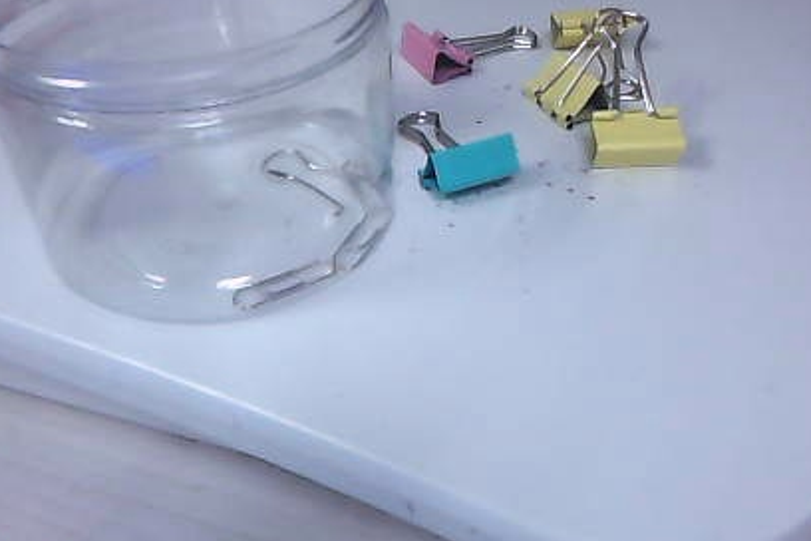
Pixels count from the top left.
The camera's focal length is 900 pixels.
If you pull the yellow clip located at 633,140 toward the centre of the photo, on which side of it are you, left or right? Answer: left
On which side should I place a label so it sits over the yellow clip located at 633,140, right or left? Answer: right
